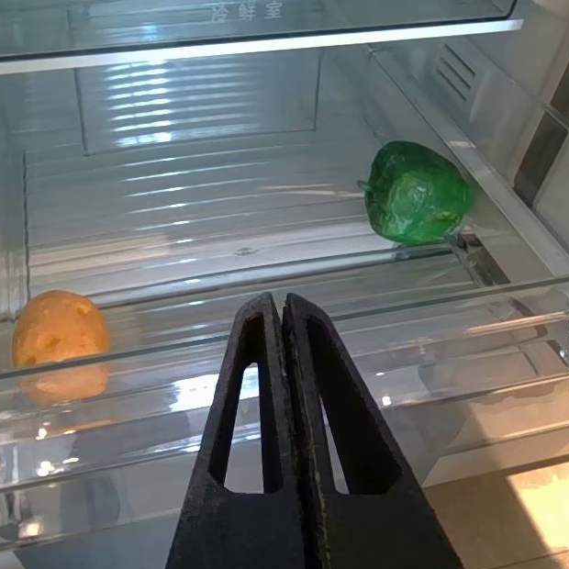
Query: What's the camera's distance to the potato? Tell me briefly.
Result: Its depth is about 36.2 cm.
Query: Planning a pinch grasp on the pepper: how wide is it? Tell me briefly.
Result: The pepper: about 8.7 cm.
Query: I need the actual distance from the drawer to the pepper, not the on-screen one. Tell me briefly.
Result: About 20.5 cm.
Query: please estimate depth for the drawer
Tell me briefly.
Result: 29.4 cm, roughly.
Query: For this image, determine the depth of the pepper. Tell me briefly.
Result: It's roughly 46.0 cm from the lens.
